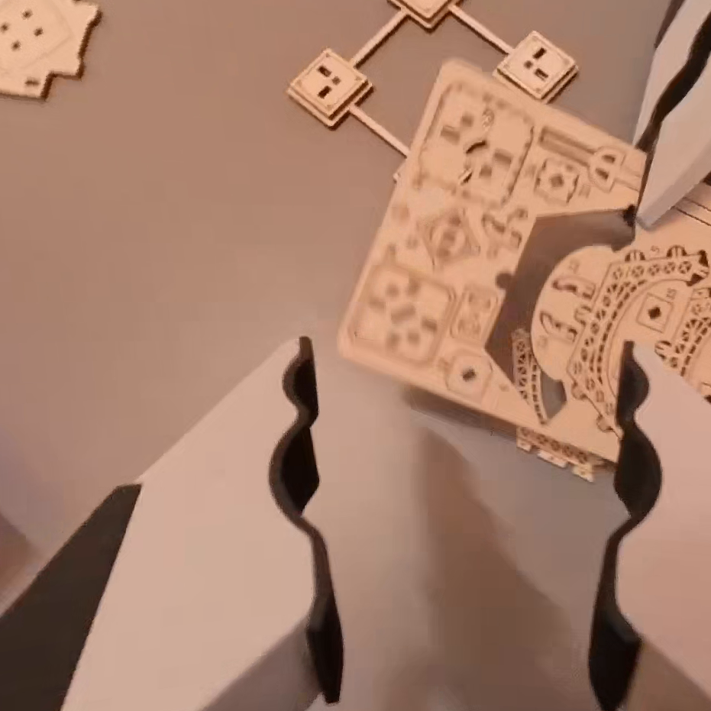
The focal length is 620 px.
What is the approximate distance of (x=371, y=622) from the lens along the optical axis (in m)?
0.207

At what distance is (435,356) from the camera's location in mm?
184

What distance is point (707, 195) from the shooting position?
173mm

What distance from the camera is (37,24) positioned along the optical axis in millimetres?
302

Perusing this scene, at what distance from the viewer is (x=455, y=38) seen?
0.263 metres

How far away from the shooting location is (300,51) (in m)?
0.276

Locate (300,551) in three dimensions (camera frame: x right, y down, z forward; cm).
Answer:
(-0.6, 2.6, 8.1)

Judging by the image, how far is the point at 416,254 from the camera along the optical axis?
0.184 metres

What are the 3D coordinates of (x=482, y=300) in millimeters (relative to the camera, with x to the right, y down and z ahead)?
(40, -16, 183)

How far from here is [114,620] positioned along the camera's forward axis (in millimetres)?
75

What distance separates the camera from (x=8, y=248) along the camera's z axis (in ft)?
0.914
